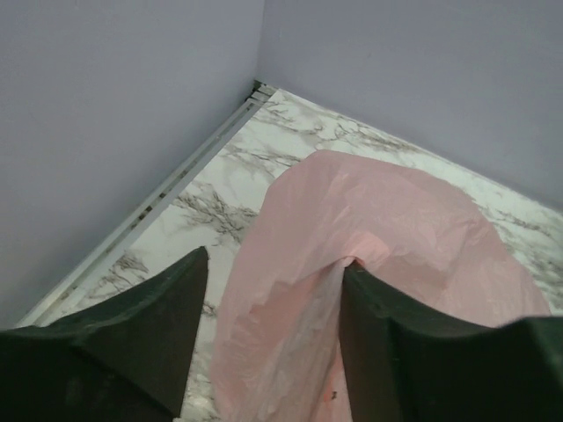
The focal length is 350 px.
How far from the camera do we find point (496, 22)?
1.672 feet

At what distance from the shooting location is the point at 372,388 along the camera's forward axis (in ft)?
0.27

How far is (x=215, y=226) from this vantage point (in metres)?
0.48

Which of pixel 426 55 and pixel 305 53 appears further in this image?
pixel 305 53

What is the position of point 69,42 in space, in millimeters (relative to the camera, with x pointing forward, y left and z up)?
(305, 192, 154)

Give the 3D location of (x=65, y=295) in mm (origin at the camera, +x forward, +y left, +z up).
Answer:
(399, 256, -95)

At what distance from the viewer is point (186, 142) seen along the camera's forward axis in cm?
58.2

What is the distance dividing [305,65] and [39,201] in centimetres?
52.6

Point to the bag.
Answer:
[378,238]

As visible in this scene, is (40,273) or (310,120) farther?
(310,120)

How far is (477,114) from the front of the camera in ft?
2.00

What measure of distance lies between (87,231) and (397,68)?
1.851 feet

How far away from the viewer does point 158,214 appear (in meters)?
0.48

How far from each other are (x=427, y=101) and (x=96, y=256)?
0.60 m

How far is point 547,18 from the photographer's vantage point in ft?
1.59

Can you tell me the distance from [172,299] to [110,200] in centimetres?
41.1

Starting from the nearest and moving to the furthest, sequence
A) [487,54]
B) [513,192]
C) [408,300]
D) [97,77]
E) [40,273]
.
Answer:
[408,300], [97,77], [40,273], [487,54], [513,192]

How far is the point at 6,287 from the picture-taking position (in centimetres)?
35.8
